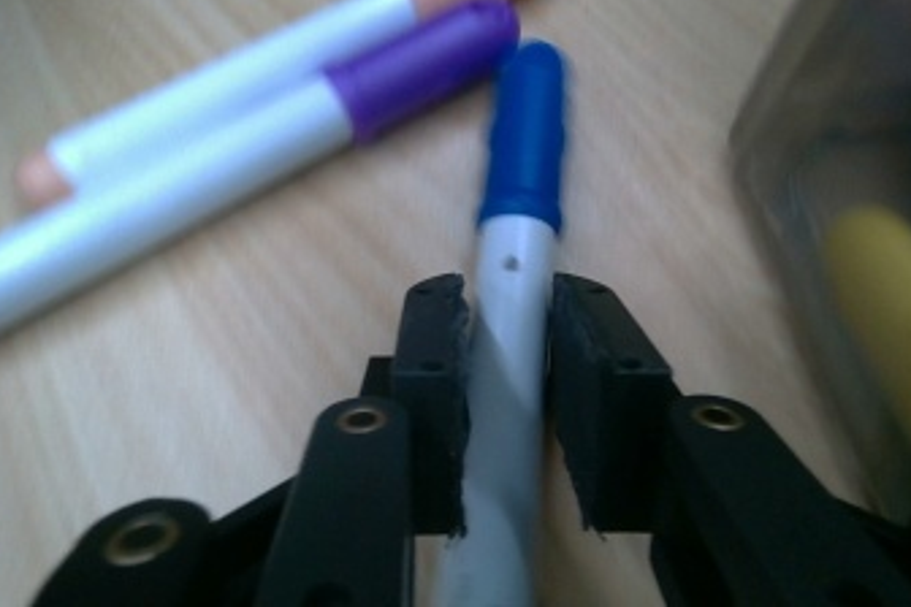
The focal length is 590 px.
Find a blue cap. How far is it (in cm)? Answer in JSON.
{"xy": [527, 134], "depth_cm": 11.5}
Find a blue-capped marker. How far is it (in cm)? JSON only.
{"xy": [489, 559], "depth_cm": 7.5}
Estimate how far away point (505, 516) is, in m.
0.078
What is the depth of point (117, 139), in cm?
11.4
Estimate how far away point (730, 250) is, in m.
0.125
